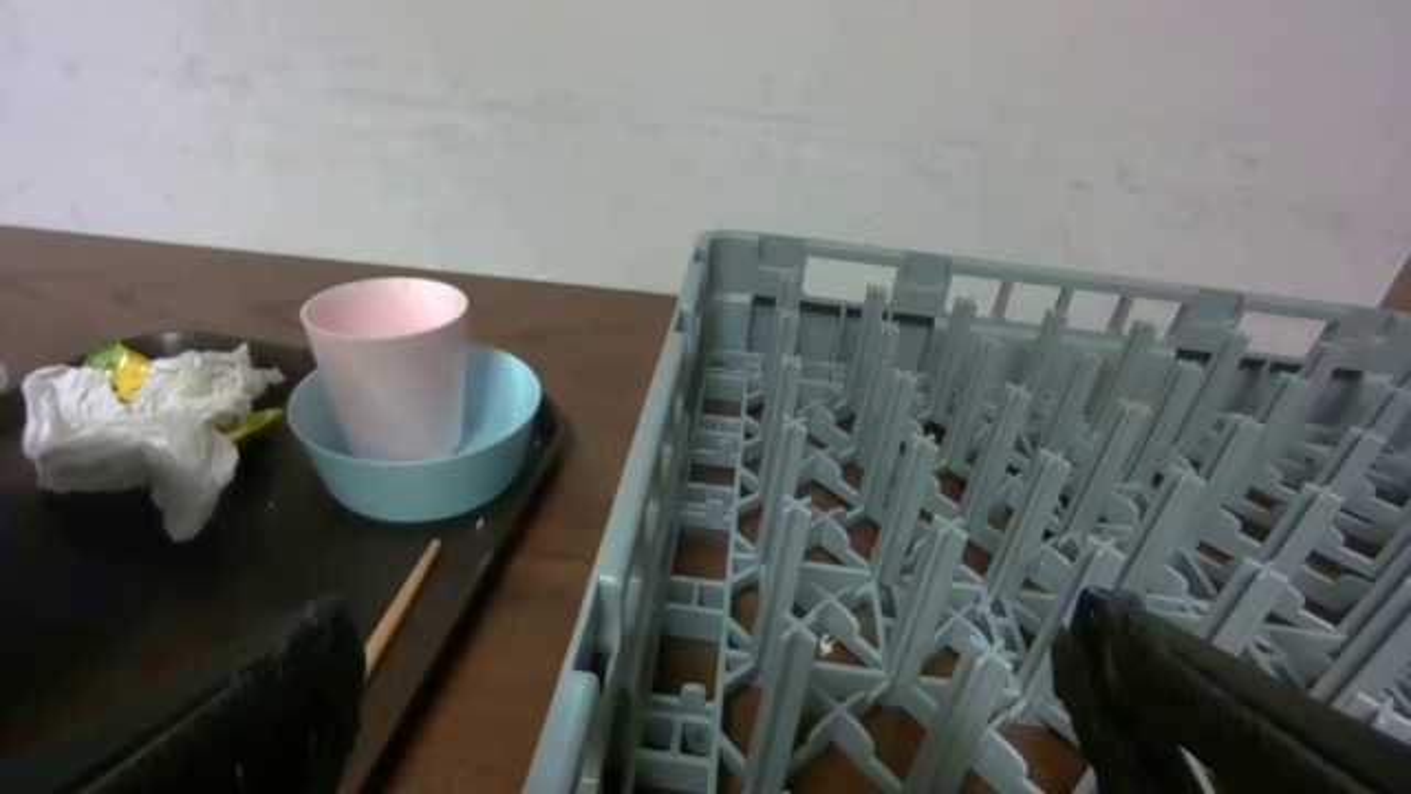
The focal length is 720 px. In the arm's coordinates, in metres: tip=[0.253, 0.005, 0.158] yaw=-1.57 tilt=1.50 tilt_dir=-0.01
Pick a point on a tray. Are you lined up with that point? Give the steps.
Tray: pixel (128, 605)
Going straight down, the gripper lands: below the image
Gap right in the image ≈ -0.220 m
Gap up in the image ≈ 0.141 m
Image right, in the arm's axes = (cos(yaw), sin(yaw)) = (cos(-1.57), sin(-1.57)) = (0.001, -1.000)
Image up, in the arm's axes = (-sin(yaw), cos(yaw)) = (1.000, 0.001)
Move = gap right × image right + gap up × image up = -0.220 × (0.001, -1.000) + 0.141 × (1.000, 0.001) = (0.141, 0.220) m
Goal = tip + move = (0.253, 0.005) + (0.141, 0.220) = (0.394, 0.225) m
Distance to move = √(0.141² + 0.220²) = 0.261 m
Lined up (within 0.02 m)? 0.261 ≥ 0.02, so no
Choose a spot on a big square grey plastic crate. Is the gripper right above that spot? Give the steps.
Big square grey plastic crate: pixel (938, 543)
Going straight down, the gripper lands: below the image
Gap right in the image ≈ 0.086 m
Gap up in the image ≈ 0.121 m
Image right, in the arm's axes = (cos(yaw), sin(yaw)) = (cos(-1.57), sin(-1.57)) = (0.001, -1.000)
Image up, in the arm's axes = (-sin(yaw), cos(yaw)) = (1.000, 0.001)
Move = gap right × image right + gap up × image up = 0.086 × (0.001, -1.000) + 0.121 × (1.000, 0.001) = (0.121, -0.086) m
Goal = tip + move = (0.253, 0.005) + (0.121, -0.086) = (0.374, -0.081) m
Distance to move = √(0.121² + (-0.086)²) = 0.148 m
Lined up (within 0.02 m)? 0.148 ≥ 0.02, so no
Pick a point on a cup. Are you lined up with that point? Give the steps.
Cup: pixel (413, 362)
Going straight down, the gripper lands: below the image
Gap right in the image ≈ -0.124 m
Gap up in the image ≈ 0.221 m
Image right, in the arm's axes = (cos(yaw), sin(yaw)) = (cos(-1.57), sin(-1.57)) = (0.001, -1.000)
Image up, in the arm's axes = (-sin(yaw), cos(yaw)) = (1.000, 0.001)
Move = gap right × image right + gap up × image up = -0.124 × (0.001, -1.000) + 0.221 × (1.000, 0.001) = (0.221, 0.124) m
Goal = tip + move = (0.253, 0.005) + (0.221, 0.124) = (0.474, 0.129) m
Distance to move = √(0.221² + 0.124²) = 0.253 m
Lined up (within 0.02 m)? 0.253 ≥ 0.02, so no
